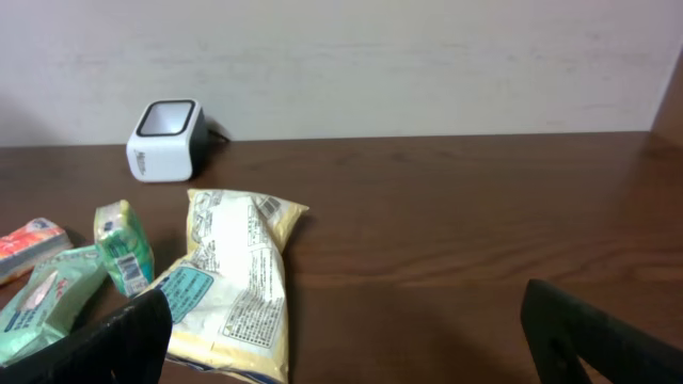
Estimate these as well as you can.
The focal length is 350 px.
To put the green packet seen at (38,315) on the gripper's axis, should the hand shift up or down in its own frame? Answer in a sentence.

For pointing at the green packet seen at (38,315), the required vertical shift in the end effector's frame is down.

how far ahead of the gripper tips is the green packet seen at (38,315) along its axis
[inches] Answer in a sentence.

The remaining forward travel before the fingers are even with the green packet seen at (38,315) is 5.0 inches.

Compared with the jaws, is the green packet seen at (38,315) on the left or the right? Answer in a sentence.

The lateral correction needed for the green packet seen at (38,315) is to the left.

